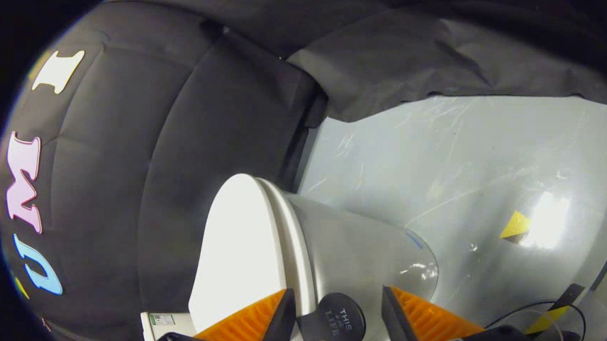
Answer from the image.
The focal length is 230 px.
Compute the depth of point 220,147 in camera coordinates.
1. 120.6 centimeters 2. 67.7 centimeters
2
Seen from the camera, which is farther off, point 398,144 or point 498,125?
1. point 498,125 2. point 398,144
2
How far does the camera sit from point 142,222?
1. 27.2 centimeters 2. 124.4 centimeters 3. 12.7 centimeters 4. 58.1 centimeters
4
Let me know whether point 438,181 is farther from the camera than 100 centimeters.
1. No 2. Yes
1
Is it more than 110 centimeters from the camera to point 425,181?
1. No 2. Yes
1
